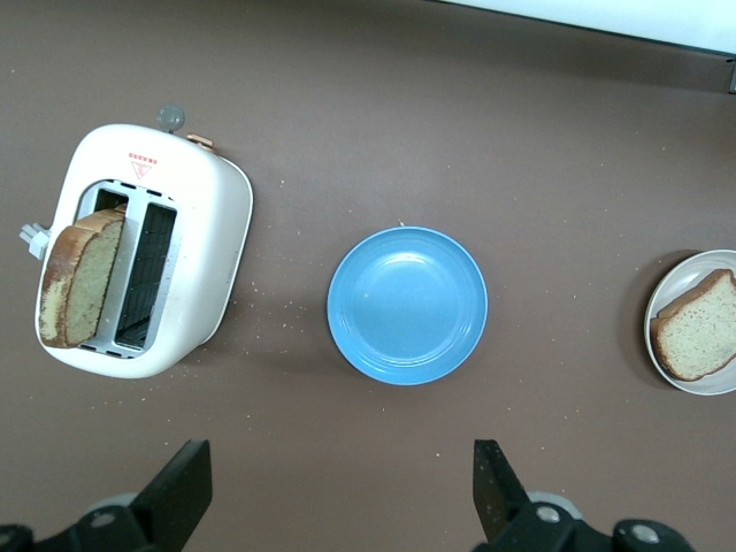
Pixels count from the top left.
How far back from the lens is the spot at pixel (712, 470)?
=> 0.64 m
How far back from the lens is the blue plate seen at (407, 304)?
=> 0.56 m
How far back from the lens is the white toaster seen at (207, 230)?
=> 0.39 m
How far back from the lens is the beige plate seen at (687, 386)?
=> 0.60 m
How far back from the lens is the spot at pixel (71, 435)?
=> 0.55 m
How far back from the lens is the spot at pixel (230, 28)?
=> 0.52 m
